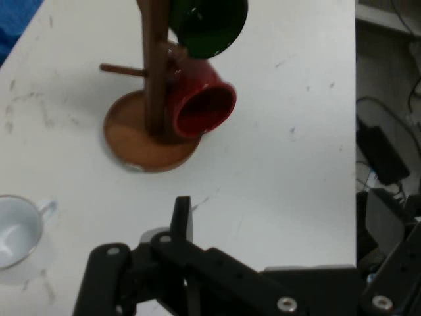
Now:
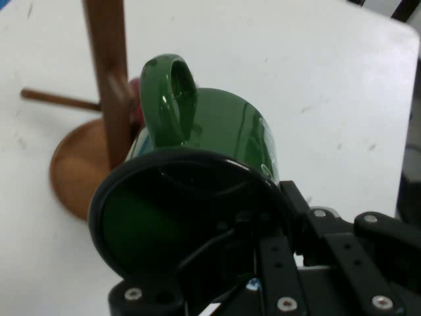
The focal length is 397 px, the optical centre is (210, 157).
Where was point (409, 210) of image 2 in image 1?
[372, 148]
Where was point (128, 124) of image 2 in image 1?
[164, 83]
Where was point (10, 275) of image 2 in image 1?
[95, 208]
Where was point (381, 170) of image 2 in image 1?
[341, 99]
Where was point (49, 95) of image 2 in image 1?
[116, 67]
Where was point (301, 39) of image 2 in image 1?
[264, 13]
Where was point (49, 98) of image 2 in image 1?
[117, 68]
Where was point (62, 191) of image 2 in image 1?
[117, 147]
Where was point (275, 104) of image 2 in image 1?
[255, 64]
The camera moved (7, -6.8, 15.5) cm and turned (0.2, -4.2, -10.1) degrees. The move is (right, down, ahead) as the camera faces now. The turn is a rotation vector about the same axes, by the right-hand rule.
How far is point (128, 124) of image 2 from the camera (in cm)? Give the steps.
Match in image 1: (164, 83)
Lens distortion: small
Corrected for the turn = (164, 83) rotated by (-0.2, 4.2, 10.1) degrees = (207, 80)
Shift in x = 207 - 128 = 79 px
Pixels from centre = 207 - 210 = -3 px
Depth = (focal length * move right - pixels from centre * move ahead) / shift = (397 * 7 - (-3) * 15.5) / 79 = (2779 - (-46.5)) / 79 = 2825.5 / 79 = 35.8 cm
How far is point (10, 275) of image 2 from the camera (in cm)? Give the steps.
Match in image 1: (95, 208)
Lens distortion: small
Corrected for the turn = (95, 208) rotated by (-0.2, 4.2, 10.1) degrees = (119, 190)
Shift in x = 119 - 10 = 109 px
Pixels from centre = 119 - 210 = -91 px
Depth = (focal length * move right - pixels from centre * move ahead) / shift = (397 * 7 - (-91) * 15.5) / 109 = (2779 - (-1410.5)) / 109 = 4189.5 / 109 = 38.4 cm
